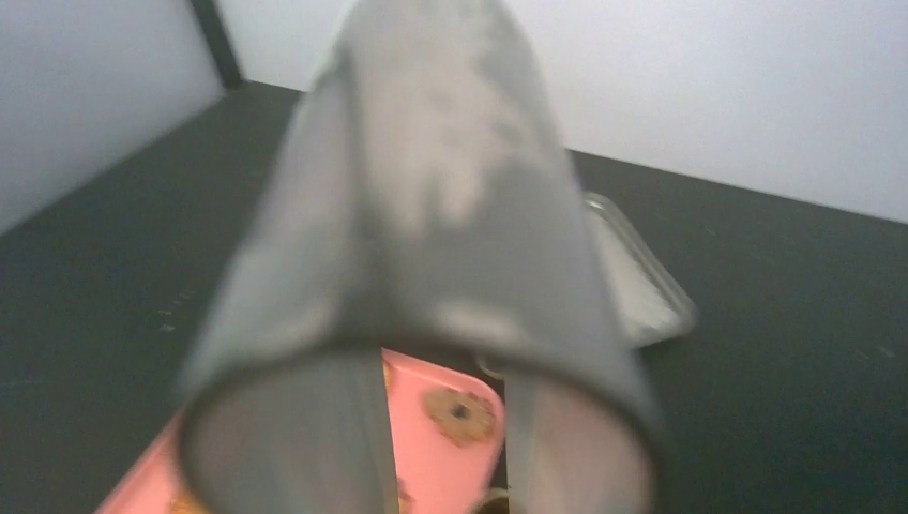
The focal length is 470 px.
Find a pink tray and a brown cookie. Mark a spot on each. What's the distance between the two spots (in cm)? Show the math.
Pink tray: at (442, 470), depth ~ 30.7 cm
Brown cookie: at (458, 411), depth ~ 32.7 cm
Difference in the image plane ~ 3.5 cm
Depth difference = 32.7 - 30.7 = 2.0 cm
Total distance = sqrt(difference in the image plane**2 + depth difference**2) = sqrt(3.5**2 + 2.0**2) = 4.0 cm
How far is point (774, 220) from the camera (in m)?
0.47
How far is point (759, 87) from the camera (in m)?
0.47
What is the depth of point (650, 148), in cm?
56.0
